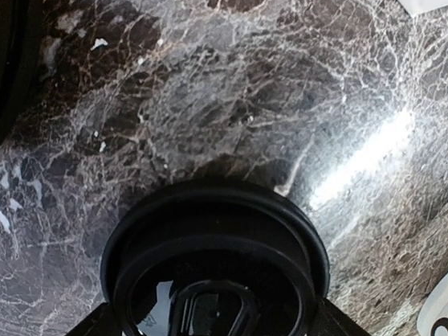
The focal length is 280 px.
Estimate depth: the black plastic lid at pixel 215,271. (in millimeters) 77
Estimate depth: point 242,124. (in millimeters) 87
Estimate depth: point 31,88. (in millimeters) 82
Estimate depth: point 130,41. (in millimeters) 79
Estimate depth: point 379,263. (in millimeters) 102
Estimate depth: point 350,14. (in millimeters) 77
